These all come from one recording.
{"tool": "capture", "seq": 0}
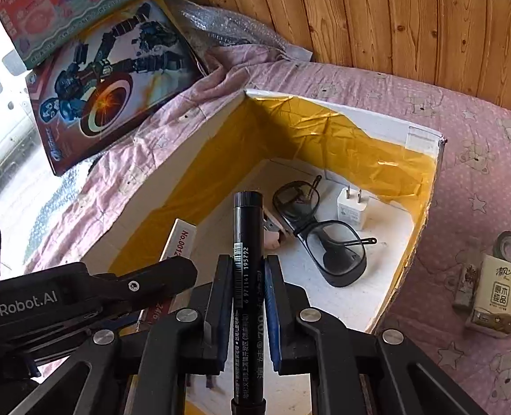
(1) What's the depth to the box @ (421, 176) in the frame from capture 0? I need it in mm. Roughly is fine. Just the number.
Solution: 227
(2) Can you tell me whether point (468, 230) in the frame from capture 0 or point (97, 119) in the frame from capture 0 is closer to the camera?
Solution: point (468, 230) in the frame from capture 0
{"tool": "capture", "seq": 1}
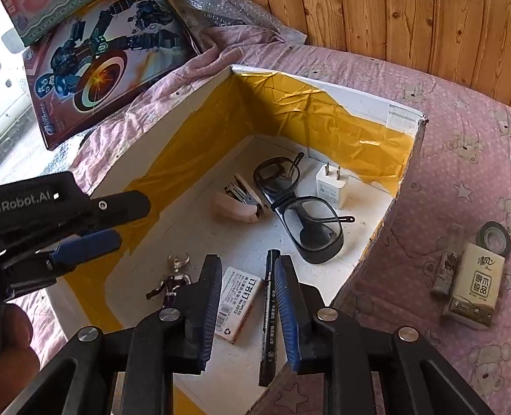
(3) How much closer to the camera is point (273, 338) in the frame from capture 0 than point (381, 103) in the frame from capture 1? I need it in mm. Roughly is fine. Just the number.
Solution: 126
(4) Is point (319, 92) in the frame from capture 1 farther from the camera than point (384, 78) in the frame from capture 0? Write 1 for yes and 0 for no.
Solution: 0
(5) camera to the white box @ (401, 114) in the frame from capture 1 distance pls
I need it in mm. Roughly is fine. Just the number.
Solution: 196
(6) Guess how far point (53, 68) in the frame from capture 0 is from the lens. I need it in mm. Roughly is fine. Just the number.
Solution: 483
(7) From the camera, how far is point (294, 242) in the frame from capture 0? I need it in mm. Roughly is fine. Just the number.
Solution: 300
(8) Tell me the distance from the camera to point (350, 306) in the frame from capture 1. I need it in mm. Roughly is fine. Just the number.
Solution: 232
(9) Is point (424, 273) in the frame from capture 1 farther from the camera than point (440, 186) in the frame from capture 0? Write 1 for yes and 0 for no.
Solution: 0
